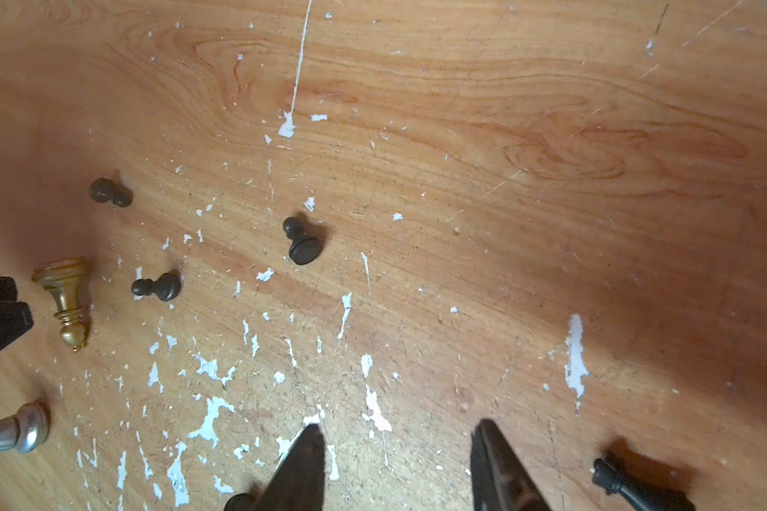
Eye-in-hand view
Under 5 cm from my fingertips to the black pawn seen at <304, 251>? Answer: No
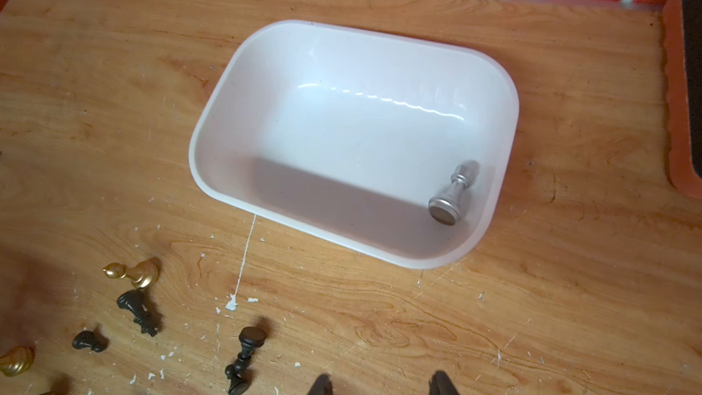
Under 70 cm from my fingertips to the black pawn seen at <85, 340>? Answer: Yes
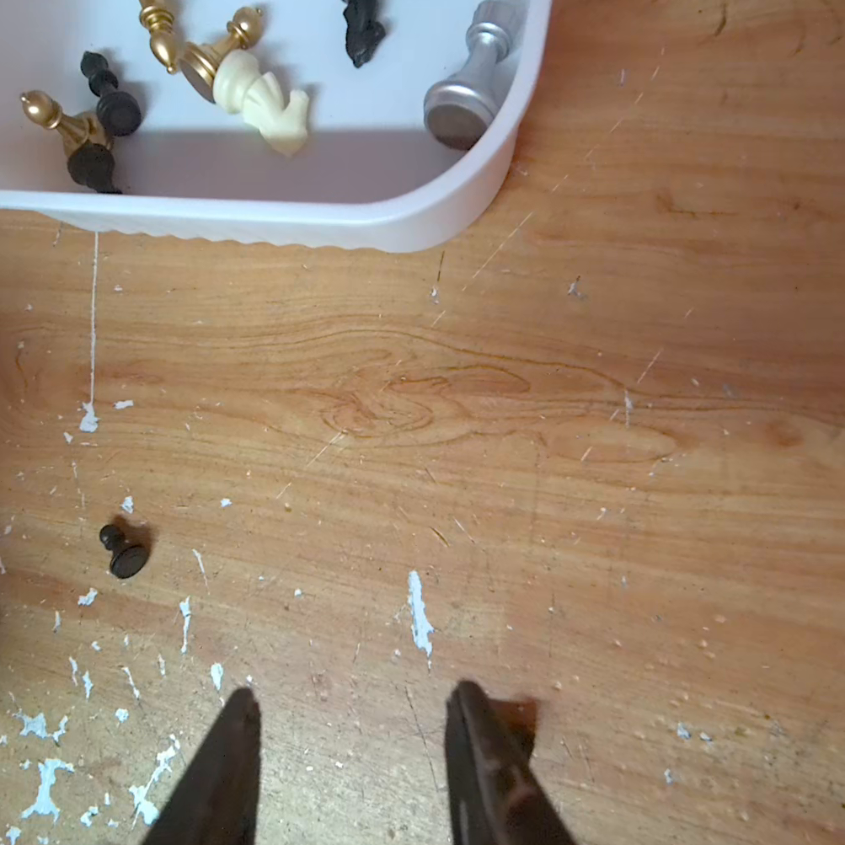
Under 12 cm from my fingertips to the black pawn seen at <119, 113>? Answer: No
